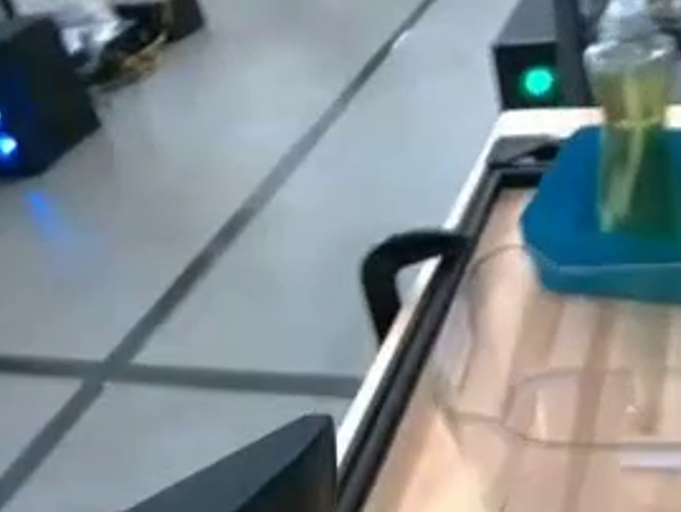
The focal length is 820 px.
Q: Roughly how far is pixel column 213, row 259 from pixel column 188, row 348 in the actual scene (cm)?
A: 49 cm
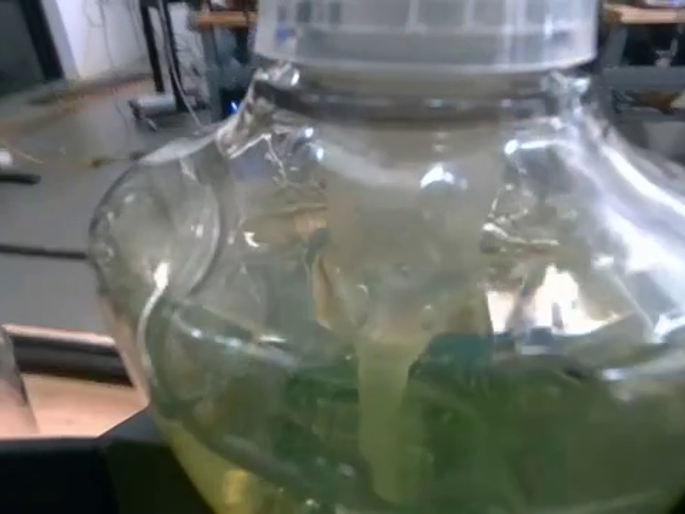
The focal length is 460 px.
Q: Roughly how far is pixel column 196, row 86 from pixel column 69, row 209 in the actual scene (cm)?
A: 174 cm
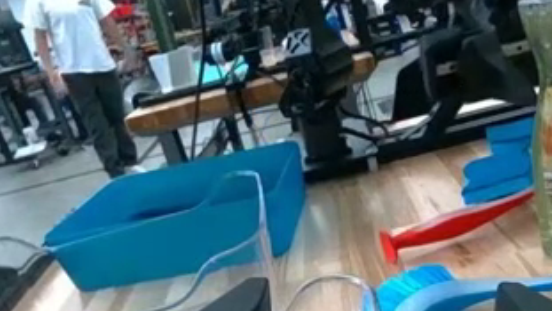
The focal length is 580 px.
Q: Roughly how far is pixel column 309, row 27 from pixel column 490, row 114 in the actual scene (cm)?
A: 29 cm
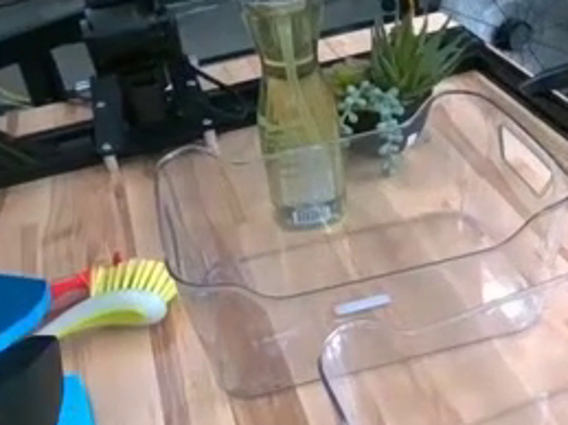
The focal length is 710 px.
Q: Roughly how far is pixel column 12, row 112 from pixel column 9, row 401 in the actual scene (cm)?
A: 86 cm
